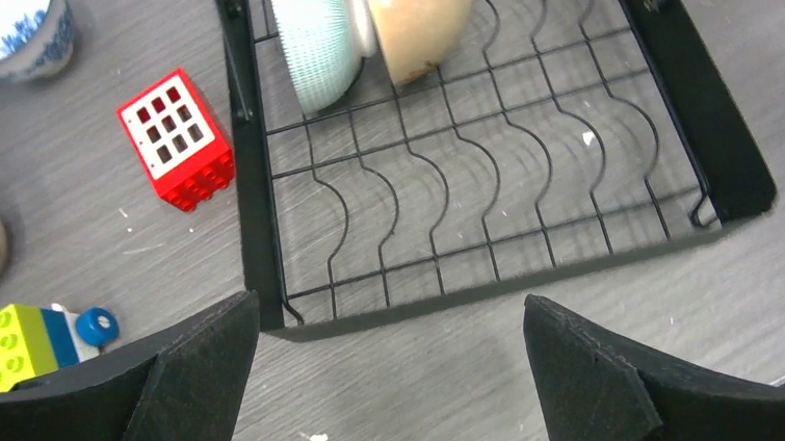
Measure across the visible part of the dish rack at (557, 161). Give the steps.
Actual size ≈ 28.9 cm
Edges: (237, 172), (743, 121)
Size in the image = √((743 − 237)² + (172 − 121)²) = 509 px
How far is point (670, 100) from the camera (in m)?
0.29
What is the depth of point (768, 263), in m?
0.28
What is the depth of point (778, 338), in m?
0.27
